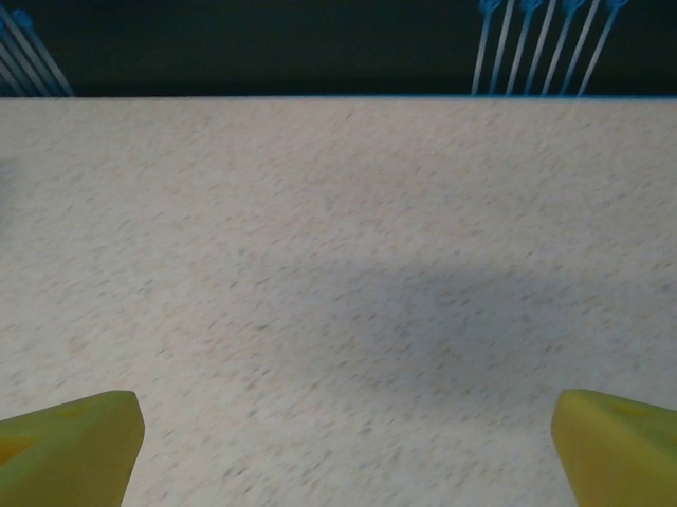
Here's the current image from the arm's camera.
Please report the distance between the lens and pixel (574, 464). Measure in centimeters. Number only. 8.6
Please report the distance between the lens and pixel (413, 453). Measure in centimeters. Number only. 24.4
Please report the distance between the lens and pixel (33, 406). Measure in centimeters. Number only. 28.2
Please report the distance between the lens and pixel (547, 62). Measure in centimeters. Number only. 42.1
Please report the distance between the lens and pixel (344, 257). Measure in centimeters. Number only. 33.2
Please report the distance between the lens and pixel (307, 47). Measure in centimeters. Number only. 44.4
